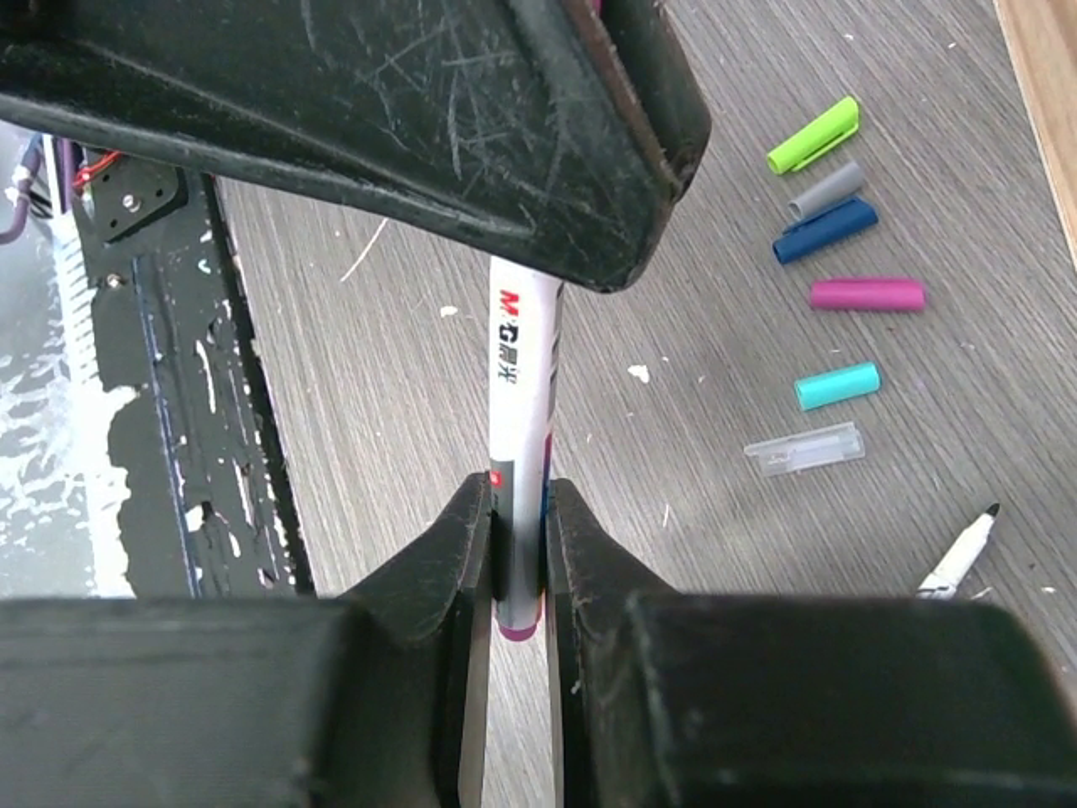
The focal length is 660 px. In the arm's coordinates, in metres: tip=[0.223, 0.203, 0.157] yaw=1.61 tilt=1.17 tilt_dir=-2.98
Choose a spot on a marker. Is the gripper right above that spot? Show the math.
Marker: at (944, 579)
Spot straight below the gripper: (625, 543)
Offset right in the image ≈ 0.117 m
Offset up in the image ≈ -0.019 m
Image right, in the arm's axes = (cos(yaw), sin(yaw)) = (cos(1.61), sin(1.61)) = (-0.039, 0.999)
Image up, in the arm's axes = (-sin(yaw), cos(yaw)) = (-0.999, -0.039)
Move = offset right × image right + offset up × image up = 0.117 × (-0.039, 0.999) + (-0.019) × (-0.999, -0.039) = (0.014, 0.118) m
New position = tip + move = (0.223, 0.203) + (0.014, 0.118) = (0.237, 0.321) m
Distance to move = √(0.014² + 0.118²) = 0.119 m
Lined up (within 0.02 m)? 0.119 ≥ 0.02, so no
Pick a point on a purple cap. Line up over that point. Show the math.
Purple cap: at (843, 293)
Spot straight below the gripper: (625, 543)
Offset right in the image ≈ 0.097 m
Offset up in the image ≈ 0.096 m
Image right, in the arm's axes = (cos(yaw), sin(yaw)) = (cos(1.61), sin(1.61)) = (-0.039, 0.999)
Image up, in the arm's axes = (-sin(yaw), cos(yaw)) = (-0.999, -0.039)
Move = offset right × image right + offset up × image up = 0.097 × (-0.039, 0.999) + 0.096 × (-0.999, -0.039) = (-0.100, 0.093) m
New position = tip + move = (0.223, 0.203) + (-0.100, 0.093) = (0.123, 0.296) m
Distance to move = √((-0.100)² + 0.093²) = 0.137 m
Lined up already (within 0.02 m)? 0.137 ≥ 0.02, so no
